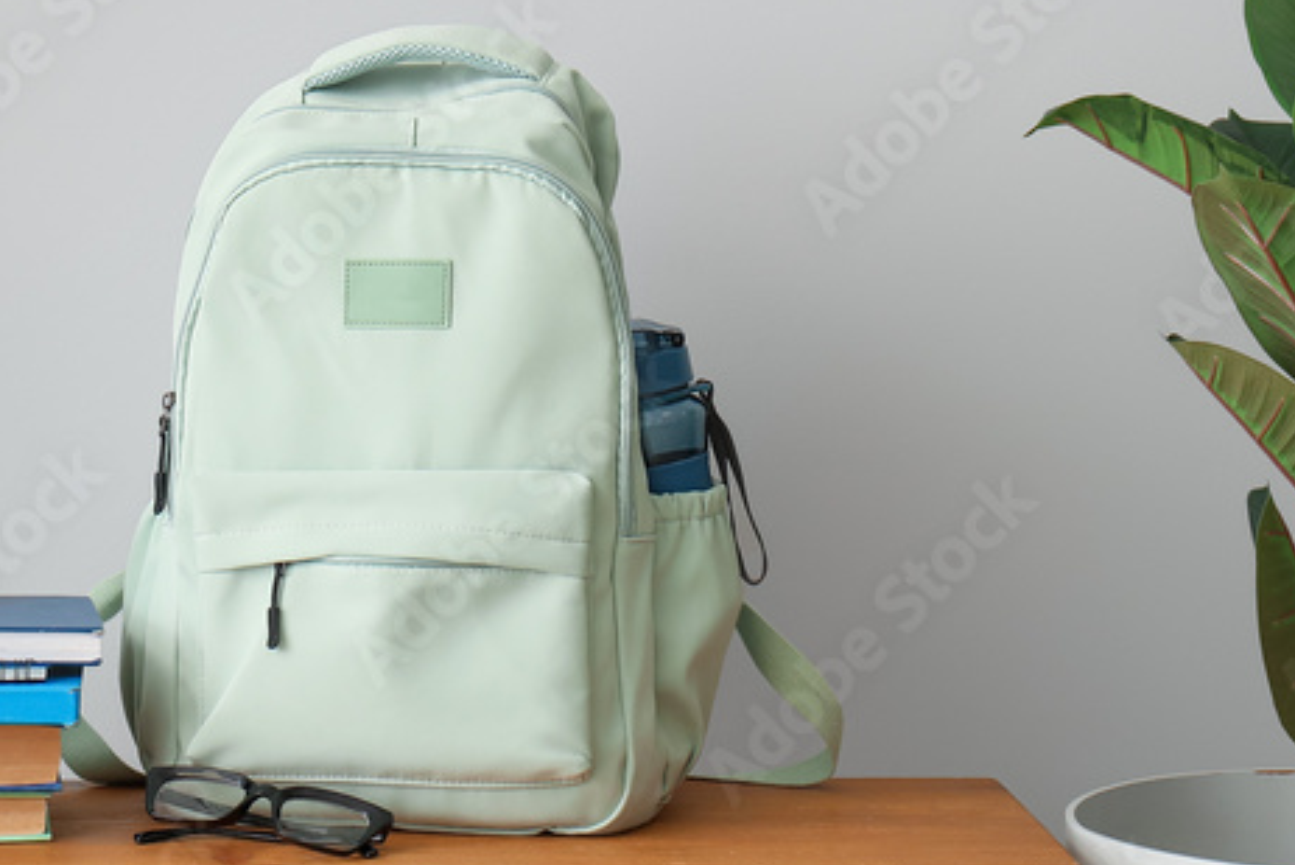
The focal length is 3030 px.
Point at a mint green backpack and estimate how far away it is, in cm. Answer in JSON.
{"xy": [423, 468], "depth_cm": 165.3}
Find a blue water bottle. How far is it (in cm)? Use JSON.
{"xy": [669, 410], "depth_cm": 172.6}
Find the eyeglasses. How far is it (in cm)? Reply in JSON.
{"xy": [261, 810], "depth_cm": 164.4}
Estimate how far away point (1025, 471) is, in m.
2.018
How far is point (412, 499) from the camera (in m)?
1.633
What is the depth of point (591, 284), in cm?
167.7
